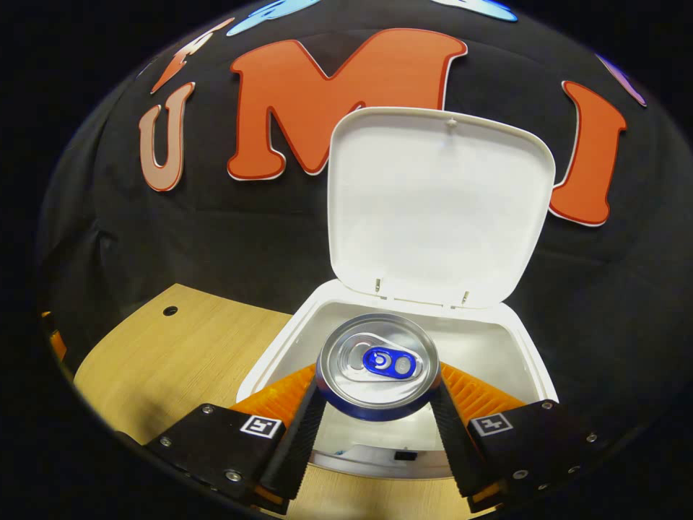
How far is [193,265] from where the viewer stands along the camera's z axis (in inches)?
21.83

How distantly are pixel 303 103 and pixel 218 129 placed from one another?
0.550 feet

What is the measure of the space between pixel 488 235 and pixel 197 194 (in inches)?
19.52

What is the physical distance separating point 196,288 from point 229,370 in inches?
15.71

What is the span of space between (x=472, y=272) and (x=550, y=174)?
0.126 meters

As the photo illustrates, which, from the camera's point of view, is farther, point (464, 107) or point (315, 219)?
point (315, 219)

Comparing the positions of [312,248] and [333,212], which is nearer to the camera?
[333,212]

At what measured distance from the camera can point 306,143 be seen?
27.2 centimetres

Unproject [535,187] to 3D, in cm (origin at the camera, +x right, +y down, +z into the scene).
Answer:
(14.8, -6.9, 13.0)

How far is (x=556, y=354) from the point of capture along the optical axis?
365 millimetres

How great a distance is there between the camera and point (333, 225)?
0.209 meters

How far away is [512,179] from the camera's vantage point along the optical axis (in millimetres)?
136

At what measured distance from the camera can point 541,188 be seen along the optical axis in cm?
12.7

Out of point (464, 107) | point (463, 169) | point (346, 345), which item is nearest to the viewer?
point (346, 345)

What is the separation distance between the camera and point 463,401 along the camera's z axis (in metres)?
0.080

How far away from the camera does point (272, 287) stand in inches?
19.64

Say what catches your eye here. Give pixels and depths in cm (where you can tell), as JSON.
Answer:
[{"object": "white bin", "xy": [277, 347]}, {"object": "blue can", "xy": [379, 365], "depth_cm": 10.6}]

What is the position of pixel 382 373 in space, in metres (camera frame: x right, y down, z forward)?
(0.016, 0.064, 0.102)
